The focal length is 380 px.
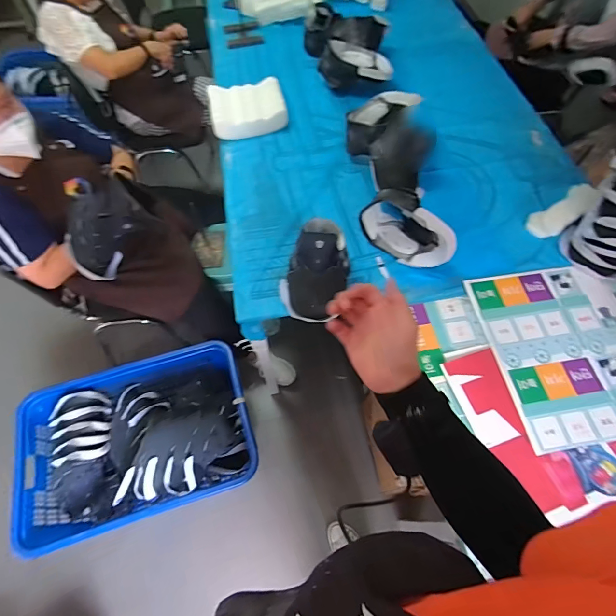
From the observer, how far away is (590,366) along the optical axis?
0.995 metres

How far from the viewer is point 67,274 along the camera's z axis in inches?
46.95

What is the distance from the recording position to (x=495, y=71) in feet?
5.051

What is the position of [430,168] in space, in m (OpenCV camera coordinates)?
(0.450, -0.510, 1.385)

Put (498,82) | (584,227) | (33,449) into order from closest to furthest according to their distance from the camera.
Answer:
(584,227) → (33,449) → (498,82)

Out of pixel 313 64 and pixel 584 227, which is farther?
pixel 313 64

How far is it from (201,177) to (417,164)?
138.6 centimetres

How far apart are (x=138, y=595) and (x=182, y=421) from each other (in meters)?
0.701

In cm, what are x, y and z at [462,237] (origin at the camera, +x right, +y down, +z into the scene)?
(53.9, -24.5, 131.8)

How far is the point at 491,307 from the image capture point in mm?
1072

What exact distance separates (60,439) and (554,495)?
147.8 centimetres

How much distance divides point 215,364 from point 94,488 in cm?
57.0

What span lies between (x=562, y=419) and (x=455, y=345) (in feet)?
0.977

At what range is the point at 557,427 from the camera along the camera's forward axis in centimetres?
91.1

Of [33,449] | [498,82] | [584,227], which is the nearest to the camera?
[584,227]

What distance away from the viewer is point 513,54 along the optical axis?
1.978 metres

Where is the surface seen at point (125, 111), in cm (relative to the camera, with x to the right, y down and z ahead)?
(-87.7, -94.7, 182.1)

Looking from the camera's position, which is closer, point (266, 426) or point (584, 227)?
point (584, 227)

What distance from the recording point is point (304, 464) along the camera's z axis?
1.649 m

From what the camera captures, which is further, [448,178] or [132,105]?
[132,105]

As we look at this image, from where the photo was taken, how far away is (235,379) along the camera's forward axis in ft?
4.431

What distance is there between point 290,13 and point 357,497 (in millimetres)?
2175

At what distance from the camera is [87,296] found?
1.378 metres
